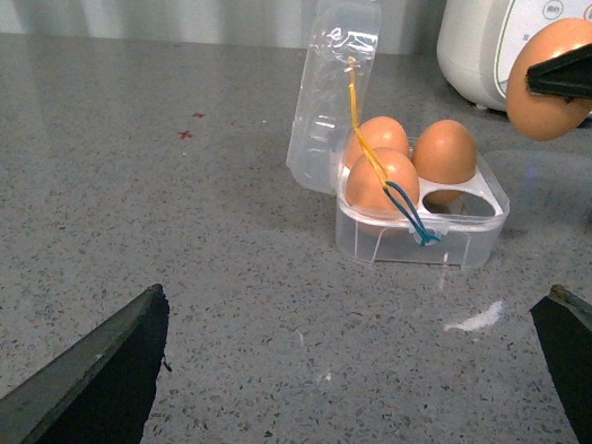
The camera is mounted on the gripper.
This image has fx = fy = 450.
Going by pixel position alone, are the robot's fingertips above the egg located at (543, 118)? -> no
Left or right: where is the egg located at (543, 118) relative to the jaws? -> right
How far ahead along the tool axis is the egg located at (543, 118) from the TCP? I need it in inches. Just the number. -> 5.1
